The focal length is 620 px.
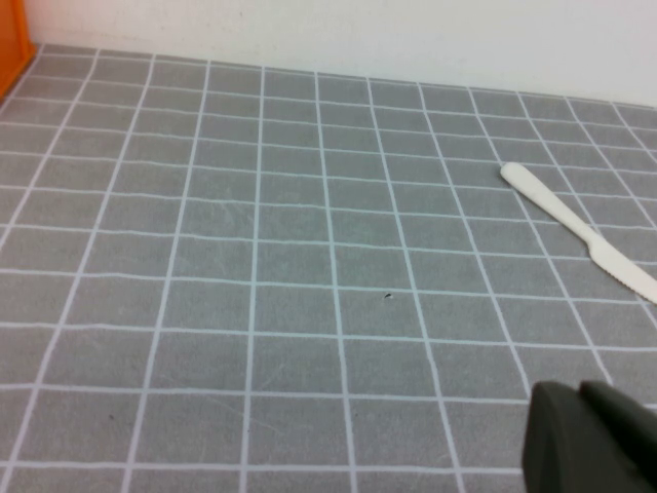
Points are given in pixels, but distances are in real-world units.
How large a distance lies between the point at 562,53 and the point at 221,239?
1.272 feet

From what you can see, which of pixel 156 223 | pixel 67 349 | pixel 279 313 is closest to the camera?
pixel 67 349

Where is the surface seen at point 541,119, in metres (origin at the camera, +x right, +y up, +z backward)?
(0.196, 0.128, -0.573)

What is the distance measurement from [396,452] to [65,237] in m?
0.23

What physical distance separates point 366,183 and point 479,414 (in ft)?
0.66

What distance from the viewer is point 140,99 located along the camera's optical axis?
0.50 m

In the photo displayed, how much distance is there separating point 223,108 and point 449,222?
21.0cm

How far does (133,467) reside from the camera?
276 millimetres

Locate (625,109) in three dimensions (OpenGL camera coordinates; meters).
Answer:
(0.291, 0.147, -0.611)

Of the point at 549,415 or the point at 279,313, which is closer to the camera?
the point at 549,415

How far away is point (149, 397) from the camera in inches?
11.92

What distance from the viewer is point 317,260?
39.3 centimetres

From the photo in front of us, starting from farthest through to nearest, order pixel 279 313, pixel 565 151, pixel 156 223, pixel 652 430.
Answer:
1. pixel 565 151
2. pixel 156 223
3. pixel 279 313
4. pixel 652 430

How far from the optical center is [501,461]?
0.31m

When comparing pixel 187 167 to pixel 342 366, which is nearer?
pixel 342 366

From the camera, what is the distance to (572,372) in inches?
13.99

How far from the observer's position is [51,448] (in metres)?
0.28

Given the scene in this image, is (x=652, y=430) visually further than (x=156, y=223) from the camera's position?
No

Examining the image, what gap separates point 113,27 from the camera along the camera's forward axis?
21.59 inches

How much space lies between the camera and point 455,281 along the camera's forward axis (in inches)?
15.64

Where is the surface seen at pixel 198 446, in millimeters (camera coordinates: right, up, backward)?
(-59, -86, -288)

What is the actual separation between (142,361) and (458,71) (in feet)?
1.38

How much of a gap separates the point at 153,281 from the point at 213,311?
1.61 inches
